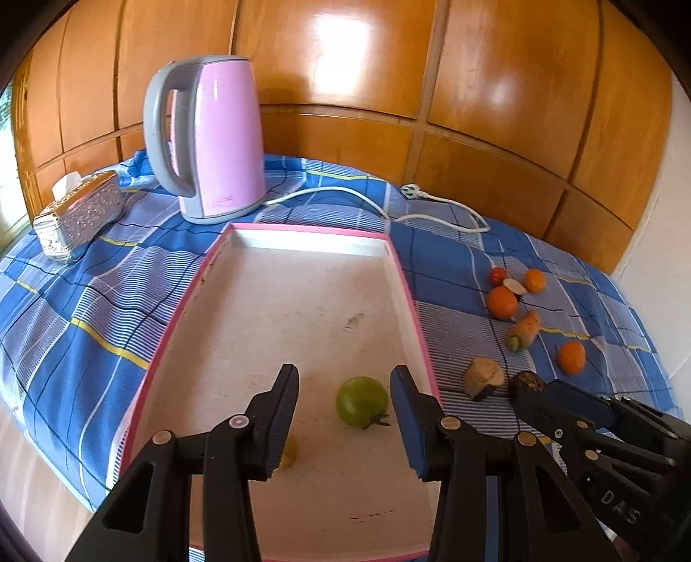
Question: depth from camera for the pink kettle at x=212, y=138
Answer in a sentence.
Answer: The distance from the camera to the pink kettle at x=212, y=138 is 0.253 meters.

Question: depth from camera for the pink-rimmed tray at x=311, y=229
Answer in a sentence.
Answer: The distance from the camera to the pink-rimmed tray at x=311, y=229 is 0.287 meters.

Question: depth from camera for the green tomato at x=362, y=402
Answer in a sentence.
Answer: The distance from the camera to the green tomato at x=362, y=402 is 0.146 meters.

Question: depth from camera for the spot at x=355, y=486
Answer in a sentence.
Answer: The distance from the camera to the spot at x=355, y=486 is 0.130 meters.

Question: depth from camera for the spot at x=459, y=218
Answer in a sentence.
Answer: The distance from the camera to the spot at x=459, y=218 is 0.419 meters.

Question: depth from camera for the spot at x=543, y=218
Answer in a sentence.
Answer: The distance from the camera to the spot at x=543, y=218 is 0.474 meters.

